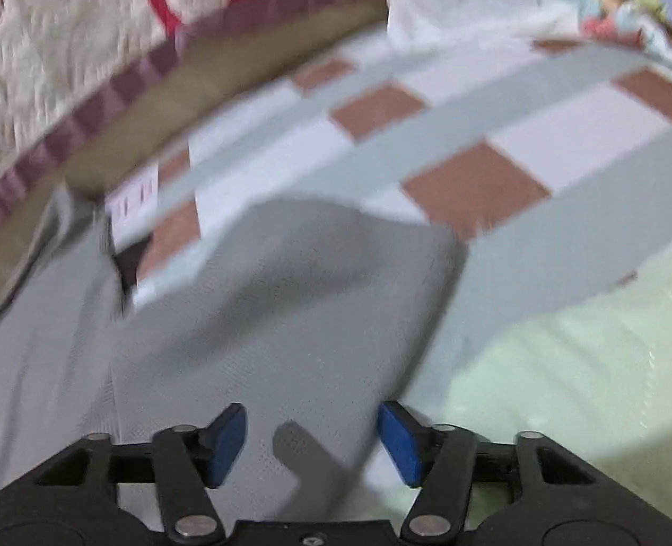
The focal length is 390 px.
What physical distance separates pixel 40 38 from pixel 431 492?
53.4 centimetres

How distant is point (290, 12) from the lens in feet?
1.254

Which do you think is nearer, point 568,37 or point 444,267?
point 444,267

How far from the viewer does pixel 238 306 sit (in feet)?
0.649

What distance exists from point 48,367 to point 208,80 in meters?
0.368

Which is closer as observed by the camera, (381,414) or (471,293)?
(381,414)

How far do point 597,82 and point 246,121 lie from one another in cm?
33.6

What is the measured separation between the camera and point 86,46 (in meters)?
0.335

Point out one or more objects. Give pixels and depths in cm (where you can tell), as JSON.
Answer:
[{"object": "pale green quilt", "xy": [608, 352]}, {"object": "checked sheet", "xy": [476, 141], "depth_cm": 23.6}]

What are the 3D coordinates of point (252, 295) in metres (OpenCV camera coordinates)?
(-0.042, 0.011, 0.197)

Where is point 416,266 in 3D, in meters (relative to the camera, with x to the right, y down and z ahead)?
(0.036, -0.003, 0.174)

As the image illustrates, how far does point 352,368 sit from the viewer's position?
16.0cm

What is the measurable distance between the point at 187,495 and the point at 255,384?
115mm

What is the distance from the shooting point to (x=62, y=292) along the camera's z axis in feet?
1.152

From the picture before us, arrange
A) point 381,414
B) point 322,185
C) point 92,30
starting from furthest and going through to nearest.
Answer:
point 92,30 > point 322,185 > point 381,414

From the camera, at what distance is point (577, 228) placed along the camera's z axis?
170 mm

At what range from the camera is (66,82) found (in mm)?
351

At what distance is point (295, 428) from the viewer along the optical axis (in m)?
0.153
